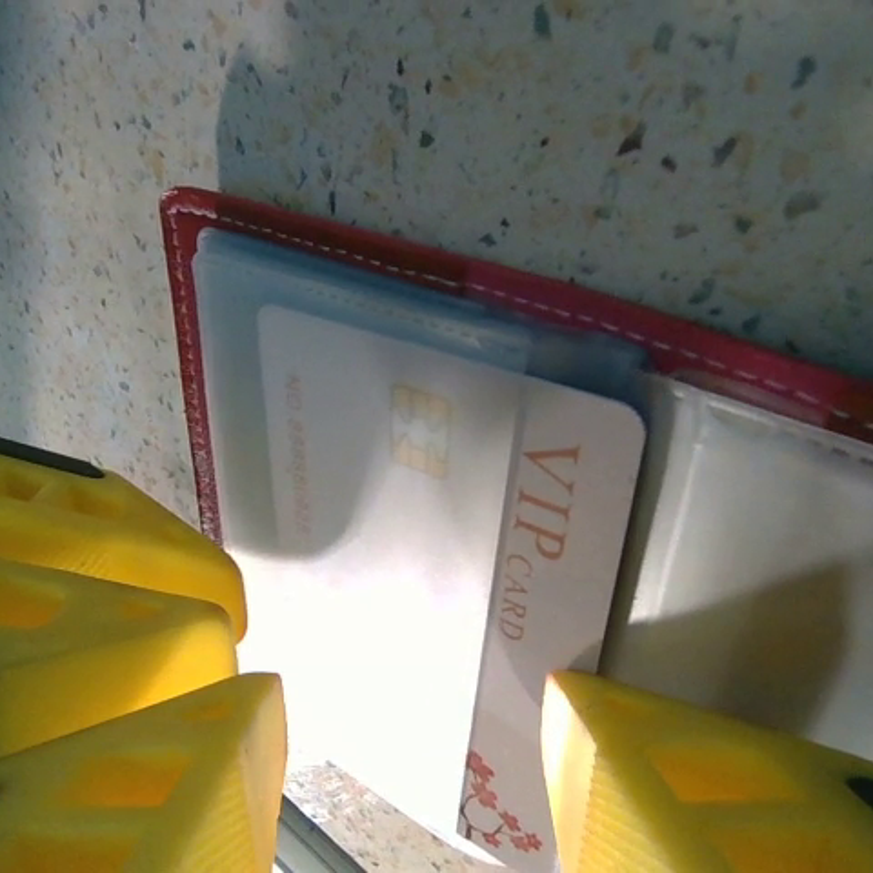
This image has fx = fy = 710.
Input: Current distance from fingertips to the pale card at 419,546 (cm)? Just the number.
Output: 2.2
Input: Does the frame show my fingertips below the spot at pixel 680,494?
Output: yes
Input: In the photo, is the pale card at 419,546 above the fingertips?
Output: yes
